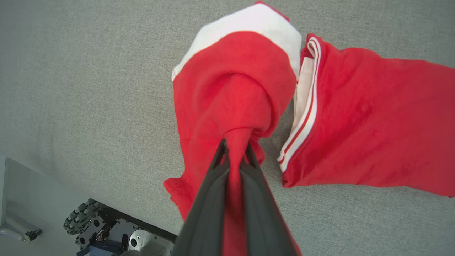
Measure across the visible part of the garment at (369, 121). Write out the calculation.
Physical size ≈ 14.9 cm
Opposite edges: (366, 184), (373, 52)
Size in the image = sqrt((373 - 366)^2 + (184 - 52)^2) = 132 px
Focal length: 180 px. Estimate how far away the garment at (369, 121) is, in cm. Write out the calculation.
Distance from the camera = focal length * physical size / size in the image = 180 * 14.9 / 132 = 20.3 cm
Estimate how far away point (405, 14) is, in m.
0.194
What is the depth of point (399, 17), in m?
0.196
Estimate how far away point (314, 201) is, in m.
0.223
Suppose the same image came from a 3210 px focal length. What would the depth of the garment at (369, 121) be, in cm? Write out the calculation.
Distance from the camera = focal length * physical size / size in the image = 3210 * 14.9 / 132 = 362.3 cm
